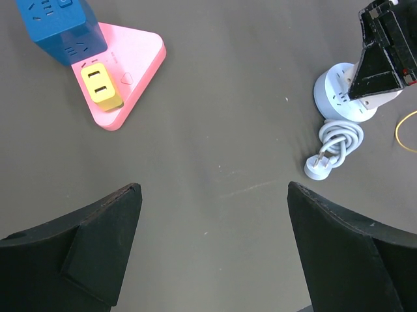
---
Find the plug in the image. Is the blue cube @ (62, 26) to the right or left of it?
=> left
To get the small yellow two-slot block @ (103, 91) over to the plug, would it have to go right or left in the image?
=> right
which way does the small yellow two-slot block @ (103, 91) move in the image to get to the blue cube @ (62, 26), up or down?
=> up
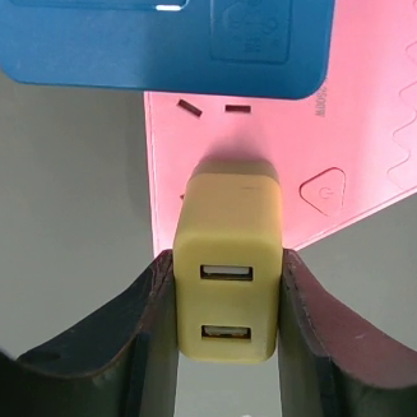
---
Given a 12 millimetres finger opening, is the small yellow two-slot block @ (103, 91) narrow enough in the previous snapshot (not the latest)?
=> no
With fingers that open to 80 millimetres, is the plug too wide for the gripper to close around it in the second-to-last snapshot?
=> no
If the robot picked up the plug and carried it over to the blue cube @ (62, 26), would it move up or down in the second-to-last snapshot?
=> up
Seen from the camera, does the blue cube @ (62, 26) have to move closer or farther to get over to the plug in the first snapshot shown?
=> farther
